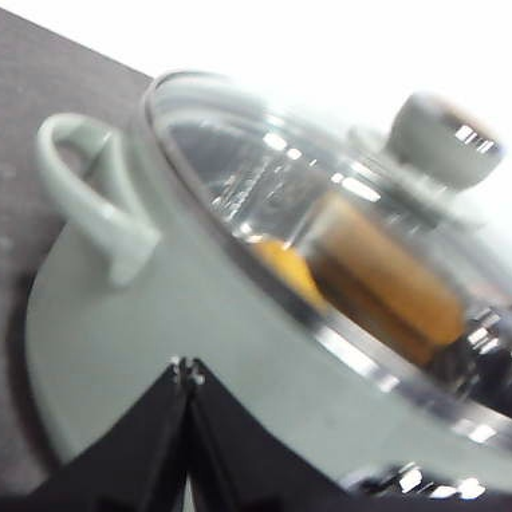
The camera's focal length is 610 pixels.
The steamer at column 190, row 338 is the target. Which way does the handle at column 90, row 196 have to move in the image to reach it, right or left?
right
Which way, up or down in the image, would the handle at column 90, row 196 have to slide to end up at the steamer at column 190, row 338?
down
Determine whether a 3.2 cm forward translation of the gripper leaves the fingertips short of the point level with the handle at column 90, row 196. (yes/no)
yes
